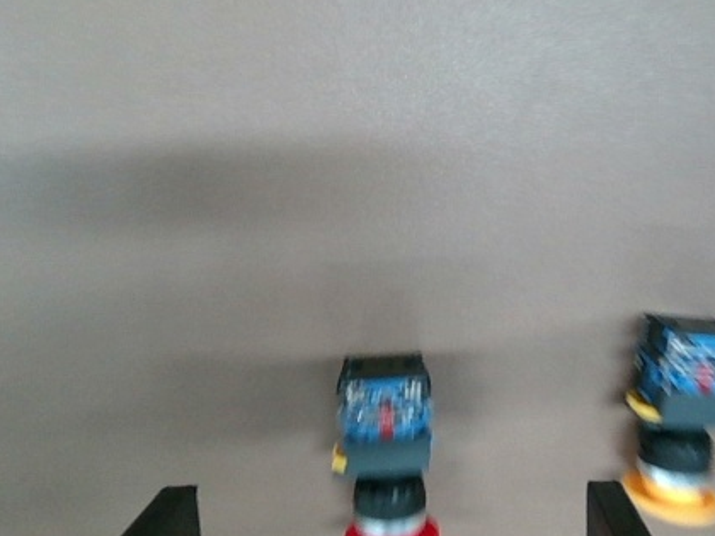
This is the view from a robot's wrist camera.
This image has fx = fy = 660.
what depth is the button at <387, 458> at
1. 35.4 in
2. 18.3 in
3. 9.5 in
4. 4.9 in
3
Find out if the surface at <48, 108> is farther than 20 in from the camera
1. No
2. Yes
1
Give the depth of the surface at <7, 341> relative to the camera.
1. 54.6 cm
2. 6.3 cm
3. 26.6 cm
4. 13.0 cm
3
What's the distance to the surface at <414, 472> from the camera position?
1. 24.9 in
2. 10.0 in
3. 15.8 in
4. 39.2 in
2
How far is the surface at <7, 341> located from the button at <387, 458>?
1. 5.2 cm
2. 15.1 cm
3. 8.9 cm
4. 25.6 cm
2
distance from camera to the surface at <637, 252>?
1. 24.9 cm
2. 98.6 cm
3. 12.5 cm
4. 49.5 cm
1
